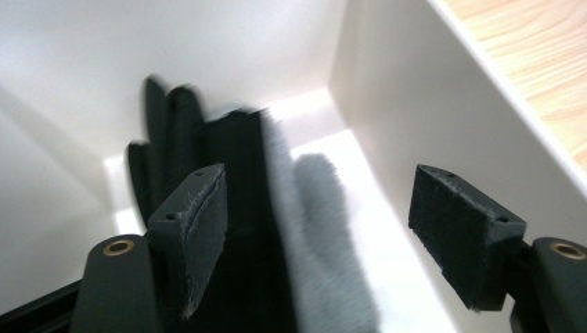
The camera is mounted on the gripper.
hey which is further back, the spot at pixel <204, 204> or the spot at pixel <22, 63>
Of the two, the spot at pixel <204, 204> and the spot at pixel <22, 63>, the farther is the spot at pixel <22, 63>.

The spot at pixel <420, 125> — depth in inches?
The scene depth at the spot at pixel <420, 125> is 7.1 inches.

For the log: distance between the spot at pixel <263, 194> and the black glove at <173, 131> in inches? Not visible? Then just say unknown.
The 3D distance between the spot at pixel <263, 194> and the black glove at <173, 131> comes to 3.3 inches.

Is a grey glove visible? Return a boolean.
True

